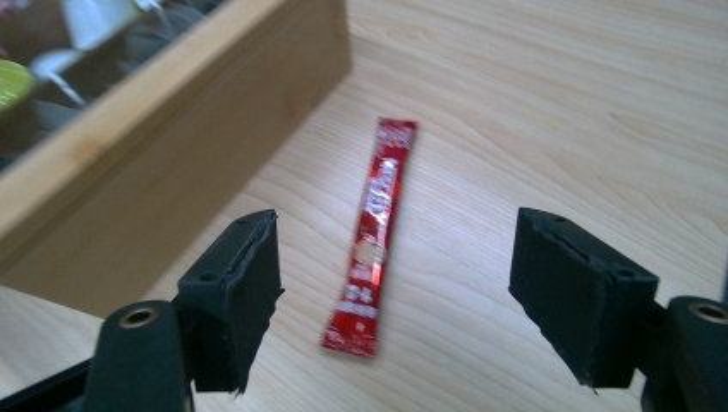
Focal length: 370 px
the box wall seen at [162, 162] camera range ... 178 mm.
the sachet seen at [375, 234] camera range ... 210 mm.
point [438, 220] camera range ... 222 mm.
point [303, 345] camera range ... 191 mm.
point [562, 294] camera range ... 78 mm.
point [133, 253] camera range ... 188 mm.
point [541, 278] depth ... 85 mm.
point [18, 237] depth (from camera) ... 138 mm.
